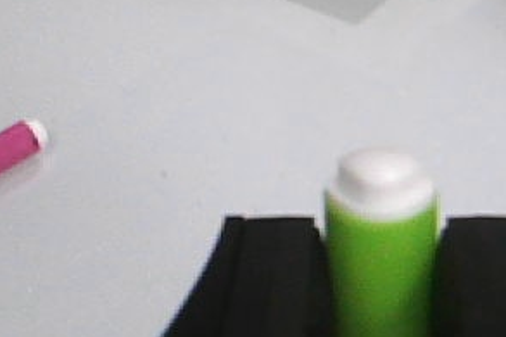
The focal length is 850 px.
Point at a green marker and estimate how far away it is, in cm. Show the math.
Pixel: (380, 199)
Opposite edges: (338, 318), (428, 317)
Size in pixels = √((428 - 338)² + (318 - 317)²) = 90 px
True size ≈ 1.2 cm
Depth = focal length · true size / size in pixels = 850 · 1.2 / 90 = 11.3 cm
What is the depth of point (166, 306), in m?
0.302
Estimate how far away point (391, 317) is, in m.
0.113
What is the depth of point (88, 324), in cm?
29.6
